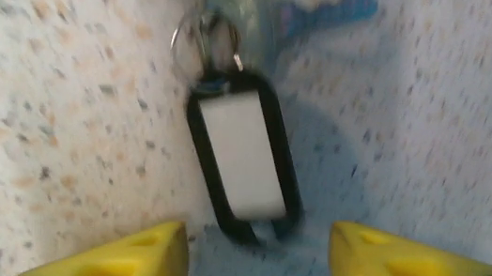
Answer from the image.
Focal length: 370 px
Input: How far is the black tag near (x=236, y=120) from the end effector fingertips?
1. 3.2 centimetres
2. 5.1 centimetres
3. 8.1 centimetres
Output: 1
